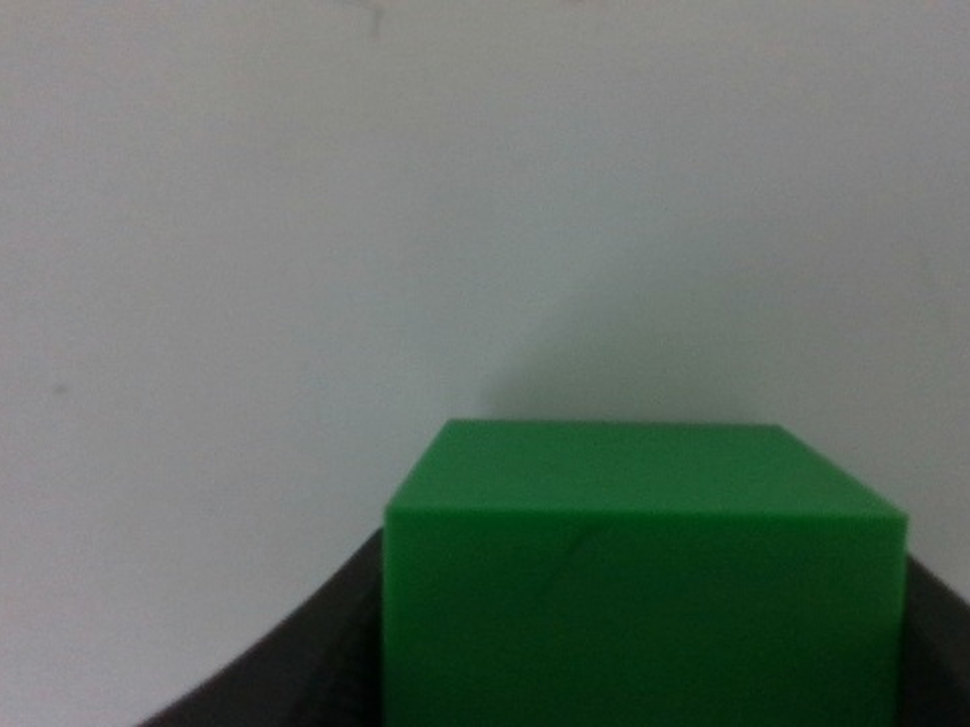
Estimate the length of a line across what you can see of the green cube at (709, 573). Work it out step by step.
True size ≈ 5.1 cm
Opposite edges: (384, 573), (904, 573)
Size in pixels = 904 - 384 = 520 px
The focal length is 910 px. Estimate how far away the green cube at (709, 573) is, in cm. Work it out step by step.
Distance from the camera = focal length · true size / size in pixels = 910 · 5.1 / 520 = 8.9 cm
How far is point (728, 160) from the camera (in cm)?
13.4
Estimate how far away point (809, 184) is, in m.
0.135
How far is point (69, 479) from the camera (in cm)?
13.8
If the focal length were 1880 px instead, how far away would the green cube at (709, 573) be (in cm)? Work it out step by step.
Distance from the camera = focal length · true size / size in pixels = 1880 · 5.1 / 520 = 18.4 cm
